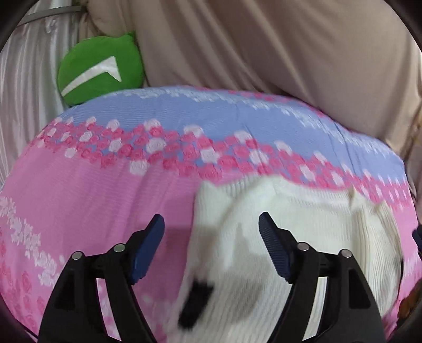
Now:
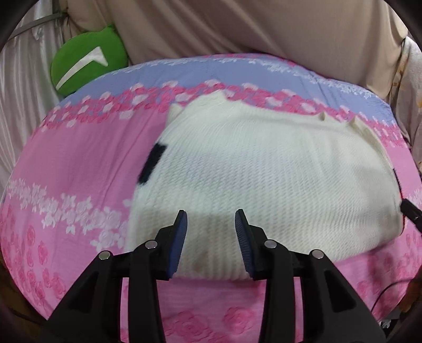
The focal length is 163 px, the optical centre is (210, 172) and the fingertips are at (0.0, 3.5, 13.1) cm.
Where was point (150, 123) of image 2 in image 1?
[170, 194]
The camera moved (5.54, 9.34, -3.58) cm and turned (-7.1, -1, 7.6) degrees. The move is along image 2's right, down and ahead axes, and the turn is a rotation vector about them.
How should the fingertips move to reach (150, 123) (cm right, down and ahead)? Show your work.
Same point in image 1: (170, 194)
Lens distortion: too large to triangulate
Estimated depth ≈ 25.8 cm
Right of the camera ≈ -10.4 cm
Down from the camera ≈ -8.4 cm
Offset = (right, down, depth) - fingertips = (-10.4, -8.4, 25.8) - (0.0, 3.5, 13.1) = (-10.4, -11.9, 12.7) cm
Between the fingers? no
